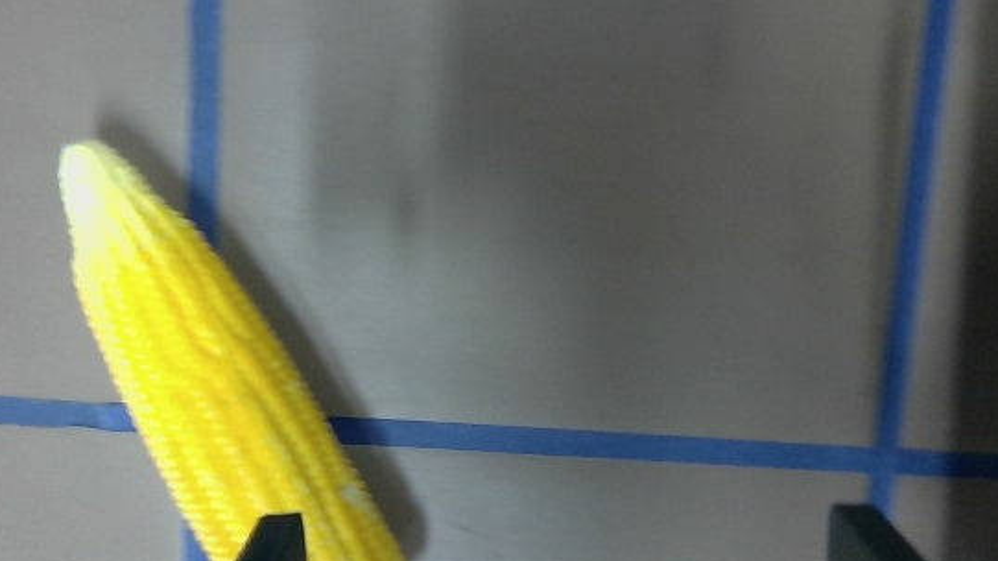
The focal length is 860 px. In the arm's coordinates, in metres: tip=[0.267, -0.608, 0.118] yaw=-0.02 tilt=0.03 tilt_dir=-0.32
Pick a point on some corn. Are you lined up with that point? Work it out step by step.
Corn: pixel (229, 403)
Where the gripper would land: (524, 352)
Offset right in the picture ≈ -0.089 m
Offset up in the picture ≈ -0.007 m
Picture right, in the arm's axes = (cos(yaw), sin(yaw)) = (cos(-0.02), sin(-0.02)) = (1.000, -0.020)
Picture up, in the arm's axes = (-sin(yaw), cos(yaw)) = (0.020, 1.000)
Move = offset right * picture right + offset up * picture up = -0.089 * (1.000, -0.020) + (-0.007) * (0.020, 1.000) = (-0.089, -0.005) m
New position = tip + move = (0.267, -0.608) + (-0.089, -0.005) = (0.178, -0.613) m
Length of the move = sqrt((-0.089)^2 + (-0.005)^2) = 0.089 m
Lined up (within 0.02 m)? 0.089 >= 0.02, so no
